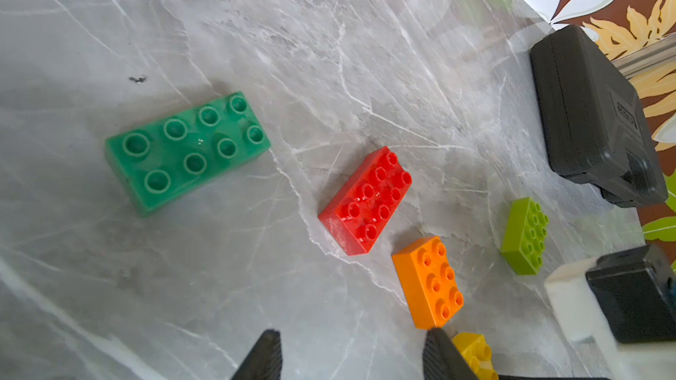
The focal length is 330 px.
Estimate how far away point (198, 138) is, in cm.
15.1
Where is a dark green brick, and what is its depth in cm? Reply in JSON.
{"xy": [188, 150], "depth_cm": 14.7}
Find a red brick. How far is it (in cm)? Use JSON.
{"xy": [366, 201], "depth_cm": 19.8}
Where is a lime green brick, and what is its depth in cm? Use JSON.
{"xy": [525, 235], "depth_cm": 30.2}
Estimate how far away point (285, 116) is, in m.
0.20
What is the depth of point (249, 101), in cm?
19.4
